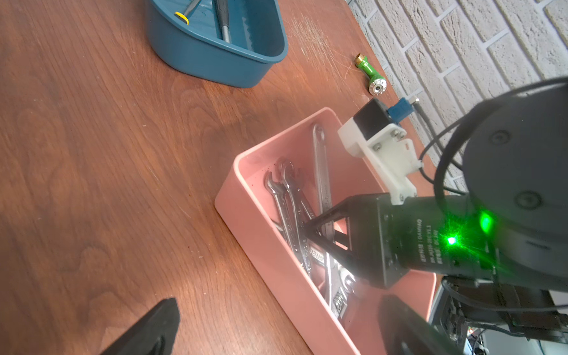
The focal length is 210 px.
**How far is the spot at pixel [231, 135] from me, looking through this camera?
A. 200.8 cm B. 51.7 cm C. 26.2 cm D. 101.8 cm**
C

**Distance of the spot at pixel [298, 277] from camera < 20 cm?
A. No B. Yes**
B

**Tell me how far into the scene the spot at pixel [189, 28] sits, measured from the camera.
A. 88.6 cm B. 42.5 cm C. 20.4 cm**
C

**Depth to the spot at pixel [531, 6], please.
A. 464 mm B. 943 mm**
A

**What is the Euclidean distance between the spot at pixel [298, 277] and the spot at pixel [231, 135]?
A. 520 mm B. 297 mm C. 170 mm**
C

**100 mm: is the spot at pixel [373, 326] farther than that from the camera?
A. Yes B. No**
A

